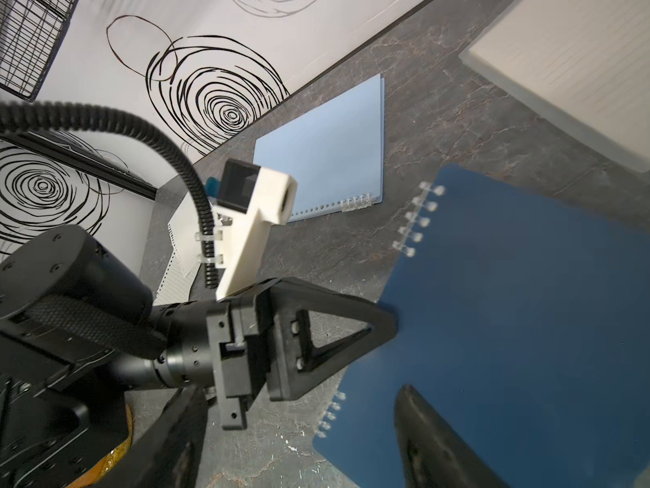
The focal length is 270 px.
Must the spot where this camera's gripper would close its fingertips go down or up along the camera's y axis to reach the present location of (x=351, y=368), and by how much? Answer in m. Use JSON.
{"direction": "down", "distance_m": 0.030}

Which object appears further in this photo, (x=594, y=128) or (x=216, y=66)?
(x=216, y=66)

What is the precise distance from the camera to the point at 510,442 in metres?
0.17

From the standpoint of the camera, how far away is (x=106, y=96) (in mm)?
560

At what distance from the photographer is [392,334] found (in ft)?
0.58

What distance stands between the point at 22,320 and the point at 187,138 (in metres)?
0.66

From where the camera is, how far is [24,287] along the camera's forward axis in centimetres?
11.7

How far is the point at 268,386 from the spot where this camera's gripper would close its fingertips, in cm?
8.2

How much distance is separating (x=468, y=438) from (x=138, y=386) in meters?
0.21

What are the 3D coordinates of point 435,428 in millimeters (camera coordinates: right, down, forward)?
(29, 45, 75)

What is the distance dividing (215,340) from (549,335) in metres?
0.18

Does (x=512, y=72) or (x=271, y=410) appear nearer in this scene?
(x=512, y=72)

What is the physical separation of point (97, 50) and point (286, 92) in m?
0.36

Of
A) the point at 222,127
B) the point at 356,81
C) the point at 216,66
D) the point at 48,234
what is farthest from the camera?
the point at 222,127

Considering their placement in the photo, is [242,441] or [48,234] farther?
[242,441]

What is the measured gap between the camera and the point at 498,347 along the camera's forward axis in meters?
0.17

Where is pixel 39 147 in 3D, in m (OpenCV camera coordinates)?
(-0.721, -0.226, 0.620)

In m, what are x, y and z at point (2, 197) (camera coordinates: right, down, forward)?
(-0.747, -0.101, 0.561)

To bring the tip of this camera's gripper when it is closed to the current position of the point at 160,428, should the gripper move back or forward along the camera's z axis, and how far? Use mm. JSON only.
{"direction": "back", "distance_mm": 26}

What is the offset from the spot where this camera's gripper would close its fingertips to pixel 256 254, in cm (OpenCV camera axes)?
(-3.9, -4.3, 9.0)

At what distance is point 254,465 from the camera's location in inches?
13.78

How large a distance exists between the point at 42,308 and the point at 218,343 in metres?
0.08

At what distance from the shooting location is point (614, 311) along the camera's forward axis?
0.16 m

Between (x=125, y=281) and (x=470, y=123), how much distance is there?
0.35 m

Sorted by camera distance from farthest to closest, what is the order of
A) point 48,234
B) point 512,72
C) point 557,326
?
1. point 512,72
2. point 557,326
3. point 48,234

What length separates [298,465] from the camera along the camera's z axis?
31.7 cm

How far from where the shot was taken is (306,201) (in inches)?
16.50
